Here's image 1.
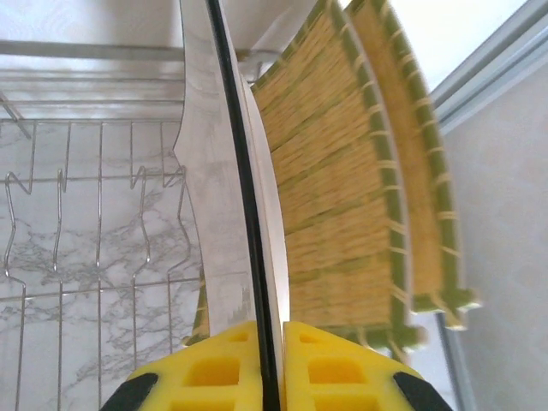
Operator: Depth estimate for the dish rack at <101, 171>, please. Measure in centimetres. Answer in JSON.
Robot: {"result_cm": 35.5}
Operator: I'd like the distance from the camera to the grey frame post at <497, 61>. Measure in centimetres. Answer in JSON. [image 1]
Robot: {"result_cm": 32.7}
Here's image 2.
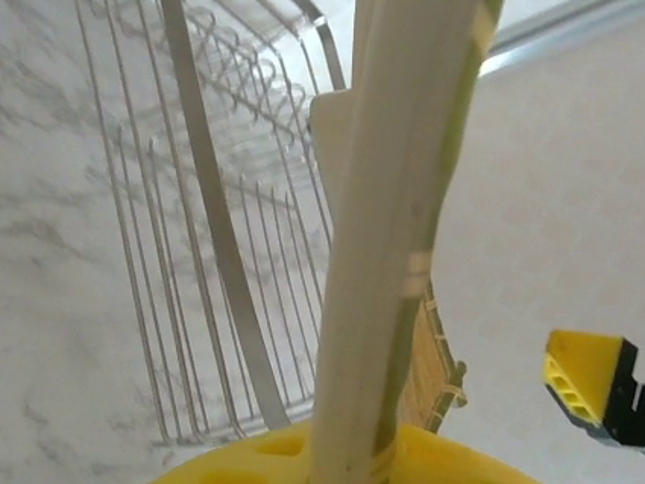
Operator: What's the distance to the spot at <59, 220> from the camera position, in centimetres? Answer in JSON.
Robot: {"result_cm": 36.5}
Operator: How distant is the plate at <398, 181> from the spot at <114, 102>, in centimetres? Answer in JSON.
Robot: {"result_cm": 44.2}
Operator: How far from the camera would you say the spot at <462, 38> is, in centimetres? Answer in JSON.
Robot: {"result_cm": 4.9}
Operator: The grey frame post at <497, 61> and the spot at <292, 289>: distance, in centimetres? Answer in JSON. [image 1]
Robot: {"result_cm": 30.4}
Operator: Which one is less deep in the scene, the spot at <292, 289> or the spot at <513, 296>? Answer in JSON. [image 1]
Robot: {"result": "spot at <292, 289>"}
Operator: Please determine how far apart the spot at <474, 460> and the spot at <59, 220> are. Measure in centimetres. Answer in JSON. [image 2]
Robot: {"result_cm": 34.2}
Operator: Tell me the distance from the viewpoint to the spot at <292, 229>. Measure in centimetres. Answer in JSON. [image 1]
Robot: {"result_cm": 23.7}
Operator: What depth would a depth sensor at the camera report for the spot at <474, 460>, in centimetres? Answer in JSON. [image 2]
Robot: {"result_cm": 7.6}
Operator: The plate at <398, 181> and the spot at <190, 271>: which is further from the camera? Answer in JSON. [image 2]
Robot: {"result": "spot at <190, 271>"}
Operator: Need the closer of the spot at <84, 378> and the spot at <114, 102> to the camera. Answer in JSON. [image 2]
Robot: {"result": "spot at <84, 378>"}
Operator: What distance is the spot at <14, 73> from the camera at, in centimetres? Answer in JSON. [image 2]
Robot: {"result_cm": 37.2}
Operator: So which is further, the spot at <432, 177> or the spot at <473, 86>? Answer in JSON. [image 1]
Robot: {"result": "spot at <473, 86>"}
